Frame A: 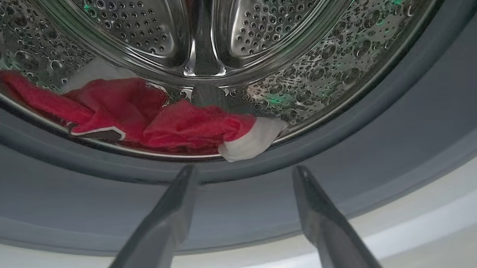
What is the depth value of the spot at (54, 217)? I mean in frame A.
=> 0.123 m
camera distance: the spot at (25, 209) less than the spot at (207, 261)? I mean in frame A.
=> yes
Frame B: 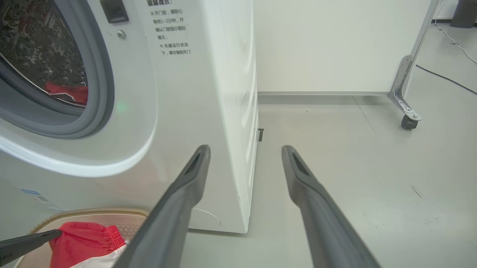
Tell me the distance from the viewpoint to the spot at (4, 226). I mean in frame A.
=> 0.112 m
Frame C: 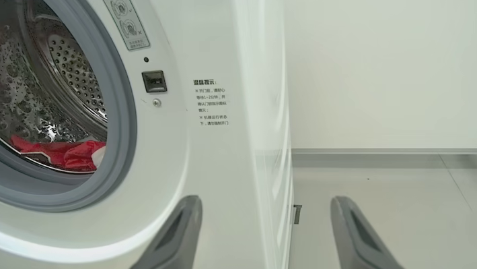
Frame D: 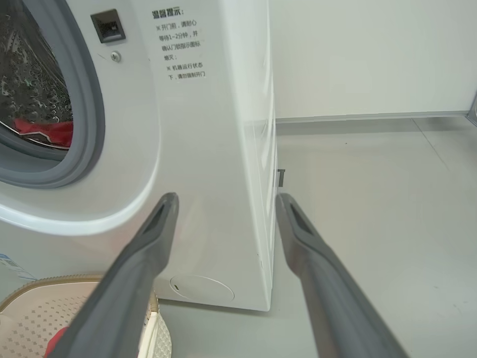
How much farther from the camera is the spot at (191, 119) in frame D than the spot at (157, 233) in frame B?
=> 0.150 m
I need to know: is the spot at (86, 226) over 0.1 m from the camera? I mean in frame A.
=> yes
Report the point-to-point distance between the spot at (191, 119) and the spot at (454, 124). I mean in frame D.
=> 0.978 m
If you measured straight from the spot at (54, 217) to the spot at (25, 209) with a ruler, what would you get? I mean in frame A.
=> 0.014 m
